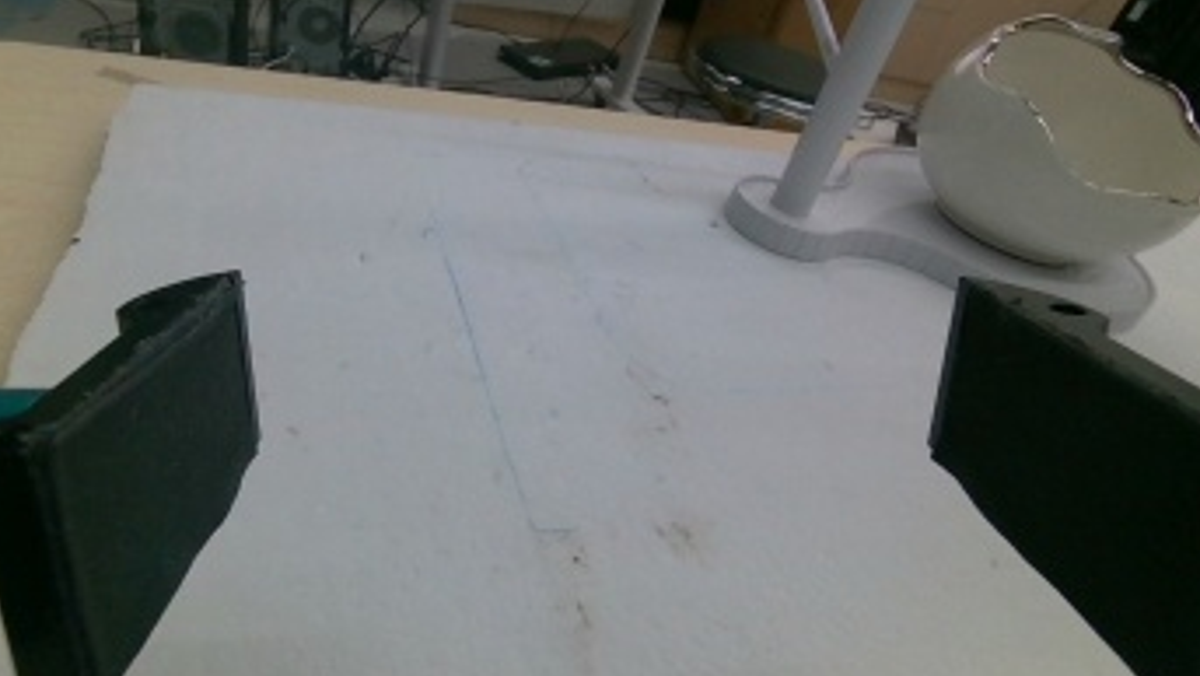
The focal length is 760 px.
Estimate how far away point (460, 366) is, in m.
0.247
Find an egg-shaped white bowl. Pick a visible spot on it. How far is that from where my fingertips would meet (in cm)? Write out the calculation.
Where the fingertips would meet: pixel (588, 311), depth ≈ 11.2 cm
Egg-shaped white bowl: pixel (1016, 173), depth ≈ 35.7 cm
Forward = object depth - fingertip depth = 35.7 - 11.2 = 24.5 cm
Right of the fingertips ≈ 22.7 cm
Down from the fingertips ≈ -5.1 cm
Straight-line distance = √(forward² + right² + down²) = √(24.5² + 22.7² + (-5.1)²) = 33.8 cm
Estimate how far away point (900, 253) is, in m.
0.381
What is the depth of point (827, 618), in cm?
19.9
